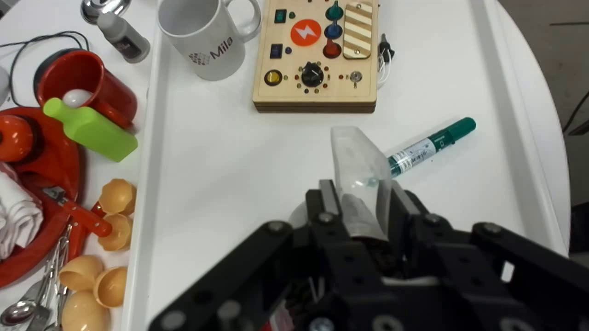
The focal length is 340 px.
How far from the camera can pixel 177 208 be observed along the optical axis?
1.400 feet

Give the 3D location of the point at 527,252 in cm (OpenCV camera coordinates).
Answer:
(7.4, 2.7, 10.7)

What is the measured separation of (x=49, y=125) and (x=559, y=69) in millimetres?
1670

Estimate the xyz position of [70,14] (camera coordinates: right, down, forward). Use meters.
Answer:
(-0.370, -0.252, 0.560)

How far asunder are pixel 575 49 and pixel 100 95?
1.701 metres

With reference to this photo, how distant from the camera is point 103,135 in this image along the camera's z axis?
415mm

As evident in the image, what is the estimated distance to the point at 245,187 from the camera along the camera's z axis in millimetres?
420

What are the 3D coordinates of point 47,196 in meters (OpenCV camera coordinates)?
(-0.333, 0.042, 0.456)

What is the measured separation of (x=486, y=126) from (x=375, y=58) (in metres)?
0.155

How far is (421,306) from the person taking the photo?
88 millimetres

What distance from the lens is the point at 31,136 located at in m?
0.462

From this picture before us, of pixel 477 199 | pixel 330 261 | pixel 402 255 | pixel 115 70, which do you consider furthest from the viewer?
pixel 115 70

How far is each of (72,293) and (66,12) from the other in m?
0.452

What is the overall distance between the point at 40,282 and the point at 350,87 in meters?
0.451

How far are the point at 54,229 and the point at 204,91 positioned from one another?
259mm

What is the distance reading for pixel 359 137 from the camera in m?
0.194

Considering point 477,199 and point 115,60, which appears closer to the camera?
point 477,199

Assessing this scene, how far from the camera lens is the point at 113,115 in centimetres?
42.7

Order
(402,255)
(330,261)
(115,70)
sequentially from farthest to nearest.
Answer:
1. (115,70)
2. (402,255)
3. (330,261)

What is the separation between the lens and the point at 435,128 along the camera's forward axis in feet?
1.347

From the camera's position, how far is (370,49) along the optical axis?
0.419 m

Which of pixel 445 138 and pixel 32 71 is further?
pixel 32 71

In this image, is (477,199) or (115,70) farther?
(115,70)
